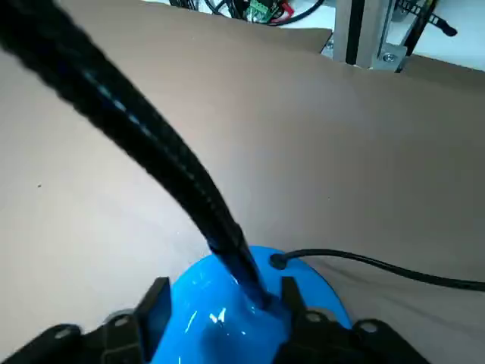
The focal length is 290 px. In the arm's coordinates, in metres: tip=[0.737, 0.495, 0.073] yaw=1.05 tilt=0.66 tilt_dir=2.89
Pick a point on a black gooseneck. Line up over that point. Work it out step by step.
Black gooseneck: at (177, 167)
Going straight down, the gripper lands at: (245, 299)
Offset right in the picture ~ 0.017 m (measured parallel to the ground, though from here the point appears left of the landing spot)
Offset up in the picture ~ 0.004 m
Picture right, in the arm's axes = (cos(yaw), sin(yaw)) = (cos(1.05), sin(1.05)) = (0.498, 0.867)
Picture up, in the arm's axes = (-sin(yaw), cos(yaw)) = (-0.867, 0.498)
Move = offset right * picture right + offset up * picture up = 0.017 * (0.498, 0.867) + 0.004 * (-0.867, 0.498) = (0.005, 0.017) m
Target = tip + move = (0.737, 0.495) + (0.005, 0.017) = (0.742, 0.512) m
Length of the move = sqrt(0.005**2 + 0.017**2) = 0.018 m
Lined up before moving (within 0.02 m)? 0.018 < 0.02, so yes
